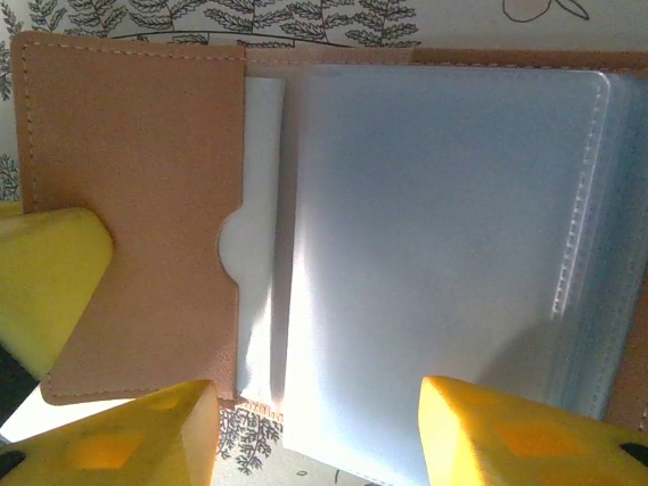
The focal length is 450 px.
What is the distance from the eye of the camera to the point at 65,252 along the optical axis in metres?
0.107

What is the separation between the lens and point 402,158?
0.304 feet

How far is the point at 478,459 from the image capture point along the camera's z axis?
0.064 metres

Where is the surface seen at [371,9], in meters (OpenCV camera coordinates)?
(0.011, -0.051, 0.096)

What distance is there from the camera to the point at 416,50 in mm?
95

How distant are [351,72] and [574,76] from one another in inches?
1.67

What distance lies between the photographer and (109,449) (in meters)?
0.071

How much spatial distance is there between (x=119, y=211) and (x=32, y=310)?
3.3cm

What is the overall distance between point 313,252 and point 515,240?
0.045 metres

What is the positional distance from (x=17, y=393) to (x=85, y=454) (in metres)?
0.045

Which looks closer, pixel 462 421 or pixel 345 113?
pixel 462 421

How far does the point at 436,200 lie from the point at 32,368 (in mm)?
98

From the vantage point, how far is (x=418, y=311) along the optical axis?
99 millimetres

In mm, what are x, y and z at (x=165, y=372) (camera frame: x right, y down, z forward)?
(-47, 38, 131)

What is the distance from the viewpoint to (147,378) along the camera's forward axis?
0.131 metres

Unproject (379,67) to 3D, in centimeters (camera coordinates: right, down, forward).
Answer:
(1.2, -3.7, 9.2)

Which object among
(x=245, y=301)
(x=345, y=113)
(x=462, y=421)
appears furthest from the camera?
(x=245, y=301)

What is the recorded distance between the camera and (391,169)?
0.094 metres

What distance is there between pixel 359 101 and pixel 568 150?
0.041m

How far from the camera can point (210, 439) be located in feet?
0.290

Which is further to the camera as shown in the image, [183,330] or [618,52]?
[183,330]

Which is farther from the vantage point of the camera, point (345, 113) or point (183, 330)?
point (183, 330)

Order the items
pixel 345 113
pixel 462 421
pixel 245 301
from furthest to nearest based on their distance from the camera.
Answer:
pixel 245 301
pixel 345 113
pixel 462 421
